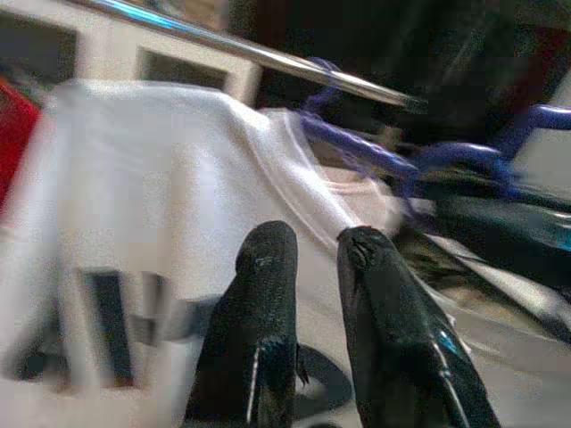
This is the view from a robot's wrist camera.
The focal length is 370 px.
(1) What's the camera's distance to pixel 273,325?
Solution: 2.4 inches
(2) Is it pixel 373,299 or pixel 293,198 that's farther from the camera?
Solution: Pixel 293,198
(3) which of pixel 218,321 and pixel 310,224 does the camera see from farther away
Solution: Pixel 310,224
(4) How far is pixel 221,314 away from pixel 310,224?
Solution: 5.8 inches
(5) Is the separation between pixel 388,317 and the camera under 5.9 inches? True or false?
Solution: True
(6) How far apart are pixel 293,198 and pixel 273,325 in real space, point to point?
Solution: 6.1 inches
